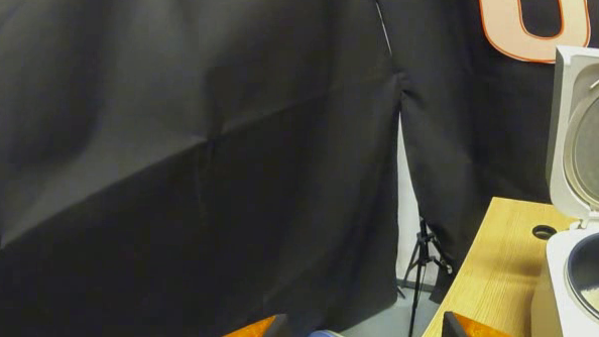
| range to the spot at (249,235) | 0.57 m |
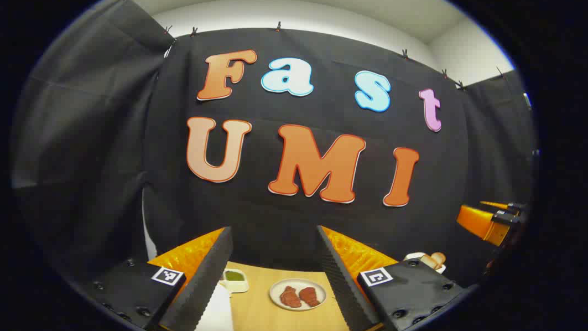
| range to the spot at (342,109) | 0.62 m |
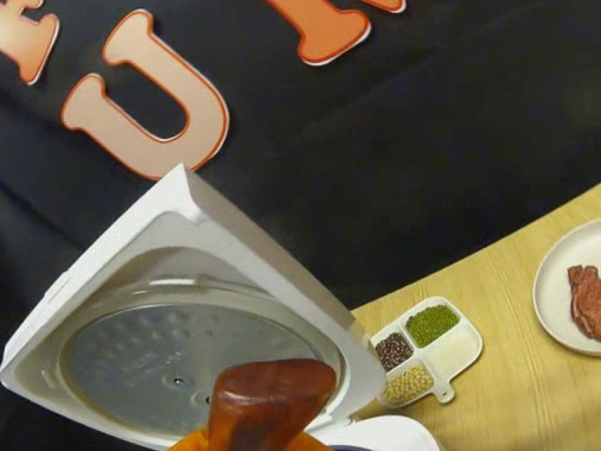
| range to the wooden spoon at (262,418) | 0.08 m |
